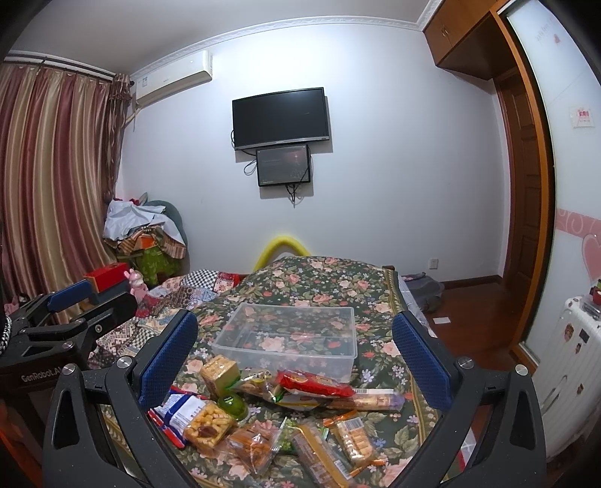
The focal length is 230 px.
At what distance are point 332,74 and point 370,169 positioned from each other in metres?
0.831

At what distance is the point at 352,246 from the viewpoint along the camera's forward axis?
1.772 metres

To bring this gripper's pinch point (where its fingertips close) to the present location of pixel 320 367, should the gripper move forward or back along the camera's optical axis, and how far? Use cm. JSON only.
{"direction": "forward", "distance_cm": 21.9}

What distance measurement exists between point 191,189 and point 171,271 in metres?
0.710

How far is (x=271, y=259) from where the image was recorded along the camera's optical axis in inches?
72.80

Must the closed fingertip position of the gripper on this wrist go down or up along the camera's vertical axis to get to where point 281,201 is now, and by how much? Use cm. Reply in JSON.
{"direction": "up", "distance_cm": 39.9}

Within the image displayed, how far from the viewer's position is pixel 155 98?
62.47 inches

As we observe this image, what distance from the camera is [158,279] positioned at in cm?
152.5

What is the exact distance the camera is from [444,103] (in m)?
1.340

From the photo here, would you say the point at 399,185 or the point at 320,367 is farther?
the point at 399,185

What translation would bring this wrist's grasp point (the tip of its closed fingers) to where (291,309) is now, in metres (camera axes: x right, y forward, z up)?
(-0.005, 0.365, -0.094)

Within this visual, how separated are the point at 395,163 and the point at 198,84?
180.0 cm

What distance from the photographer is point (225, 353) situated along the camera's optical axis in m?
0.367

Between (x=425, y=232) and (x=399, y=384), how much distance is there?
1.644 m

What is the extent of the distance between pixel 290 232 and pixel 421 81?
172.0 cm

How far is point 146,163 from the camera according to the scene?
5.839 feet

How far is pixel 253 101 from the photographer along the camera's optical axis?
4.872 feet

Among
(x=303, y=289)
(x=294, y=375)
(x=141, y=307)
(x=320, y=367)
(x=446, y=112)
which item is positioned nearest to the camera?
(x=294, y=375)

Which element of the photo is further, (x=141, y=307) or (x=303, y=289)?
(x=141, y=307)

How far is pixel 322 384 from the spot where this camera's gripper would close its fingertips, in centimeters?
22.7

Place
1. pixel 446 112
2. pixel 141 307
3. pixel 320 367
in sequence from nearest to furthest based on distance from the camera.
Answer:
pixel 320 367 → pixel 141 307 → pixel 446 112

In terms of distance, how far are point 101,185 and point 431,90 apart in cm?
300.0

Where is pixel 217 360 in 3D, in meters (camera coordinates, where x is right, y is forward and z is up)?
(-0.125, 0.336, -0.183)

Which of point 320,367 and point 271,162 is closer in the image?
point 320,367

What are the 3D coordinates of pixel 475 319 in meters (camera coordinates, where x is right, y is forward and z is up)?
(1.339, 1.263, -0.513)

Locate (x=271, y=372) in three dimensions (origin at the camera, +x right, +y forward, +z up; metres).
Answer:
(-0.038, 0.356, -0.209)

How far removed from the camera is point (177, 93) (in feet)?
5.170
